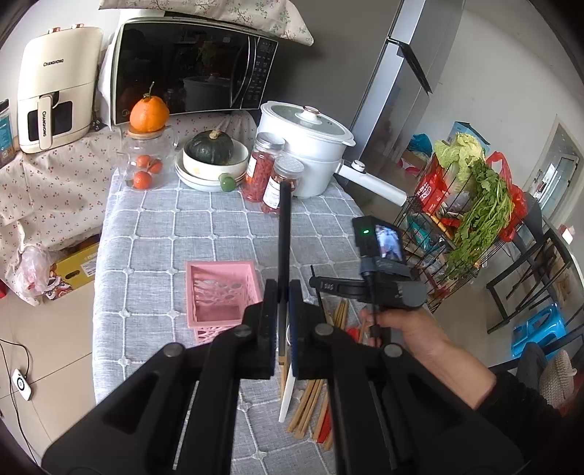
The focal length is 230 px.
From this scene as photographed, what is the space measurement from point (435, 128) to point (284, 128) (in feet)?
8.65

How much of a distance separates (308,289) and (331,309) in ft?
0.17

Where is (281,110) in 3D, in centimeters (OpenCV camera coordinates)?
(0.0, -28.4, 48.4)

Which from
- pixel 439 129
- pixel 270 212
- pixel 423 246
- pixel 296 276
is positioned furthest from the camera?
pixel 439 129

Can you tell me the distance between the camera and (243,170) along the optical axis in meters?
0.46

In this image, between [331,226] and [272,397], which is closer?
[272,397]

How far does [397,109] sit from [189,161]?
2.399 ft

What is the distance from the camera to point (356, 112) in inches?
24.28

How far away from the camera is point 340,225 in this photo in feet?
1.71

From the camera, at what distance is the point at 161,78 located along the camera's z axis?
1.209 feet

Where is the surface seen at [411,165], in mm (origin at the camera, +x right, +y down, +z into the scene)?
(1544, -768, 2290)

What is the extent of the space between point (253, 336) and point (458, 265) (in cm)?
53.8

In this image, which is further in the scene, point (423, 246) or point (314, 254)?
point (423, 246)

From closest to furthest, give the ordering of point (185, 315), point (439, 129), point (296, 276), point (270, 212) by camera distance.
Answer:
point (185, 315) → point (296, 276) → point (270, 212) → point (439, 129)

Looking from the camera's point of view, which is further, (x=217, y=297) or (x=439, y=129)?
(x=439, y=129)

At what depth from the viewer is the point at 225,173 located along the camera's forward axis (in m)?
0.43

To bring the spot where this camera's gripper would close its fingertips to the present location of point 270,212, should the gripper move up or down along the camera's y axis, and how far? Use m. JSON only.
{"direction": "up", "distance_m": 0.072}

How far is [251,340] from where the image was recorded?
73mm

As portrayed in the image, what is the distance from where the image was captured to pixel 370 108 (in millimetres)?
581

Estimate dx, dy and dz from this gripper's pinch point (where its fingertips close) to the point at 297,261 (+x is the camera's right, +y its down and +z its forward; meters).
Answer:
(0.028, 0.022, 0.275)

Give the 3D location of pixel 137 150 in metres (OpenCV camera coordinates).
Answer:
(-0.290, -0.159, 0.360)

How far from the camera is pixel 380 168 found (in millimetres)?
1029

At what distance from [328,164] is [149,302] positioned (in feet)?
1.46

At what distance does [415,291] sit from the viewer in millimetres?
219

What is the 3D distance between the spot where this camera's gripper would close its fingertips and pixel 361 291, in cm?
13.6

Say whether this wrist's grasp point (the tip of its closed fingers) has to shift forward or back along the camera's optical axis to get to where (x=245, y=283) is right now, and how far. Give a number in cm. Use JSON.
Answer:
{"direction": "forward", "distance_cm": 13.1}

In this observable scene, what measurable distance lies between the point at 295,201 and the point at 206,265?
33.8 cm
